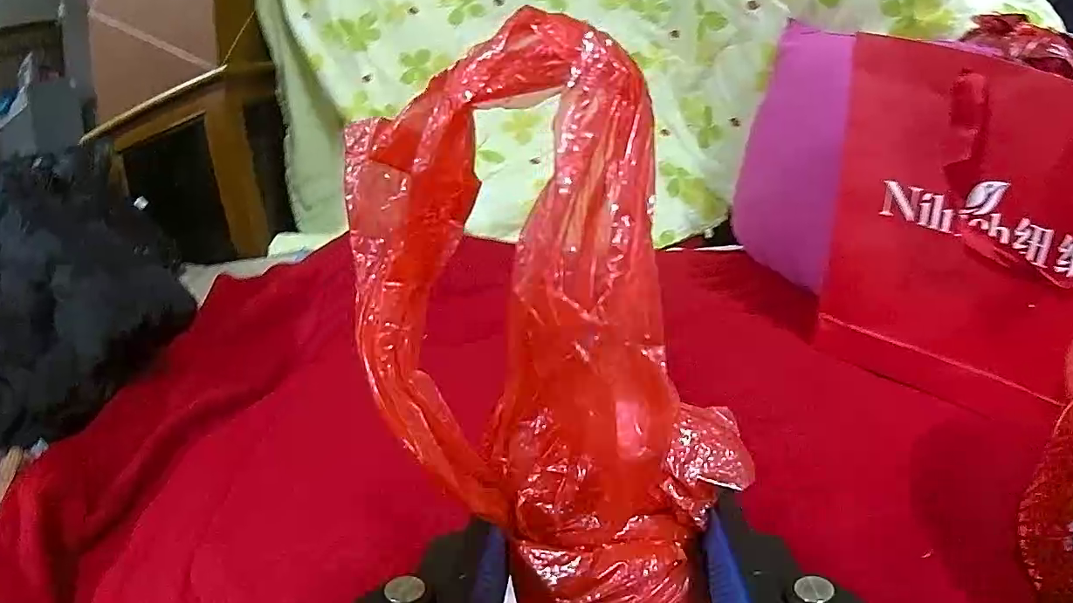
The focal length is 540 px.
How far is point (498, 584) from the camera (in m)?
0.091
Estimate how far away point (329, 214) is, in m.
1.036
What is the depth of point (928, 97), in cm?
36.7
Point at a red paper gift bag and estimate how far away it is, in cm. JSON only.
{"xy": [1012, 208], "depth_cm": 35.6}
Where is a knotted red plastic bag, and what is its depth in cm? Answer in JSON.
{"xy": [600, 471], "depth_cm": 9.4}
